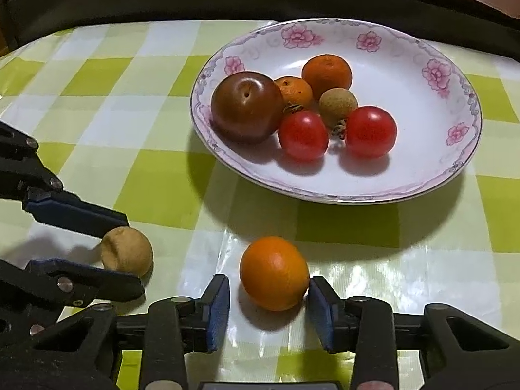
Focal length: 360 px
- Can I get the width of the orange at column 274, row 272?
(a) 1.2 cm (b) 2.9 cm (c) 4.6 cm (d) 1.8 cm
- (b) 2.9 cm
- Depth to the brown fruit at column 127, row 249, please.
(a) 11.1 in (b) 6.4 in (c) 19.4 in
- (b) 6.4 in
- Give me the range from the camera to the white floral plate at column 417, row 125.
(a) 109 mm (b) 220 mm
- (b) 220 mm
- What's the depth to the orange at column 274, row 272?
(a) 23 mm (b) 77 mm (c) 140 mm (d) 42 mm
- (c) 140 mm
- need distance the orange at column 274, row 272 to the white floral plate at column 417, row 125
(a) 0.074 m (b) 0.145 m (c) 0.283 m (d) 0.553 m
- (b) 0.145 m
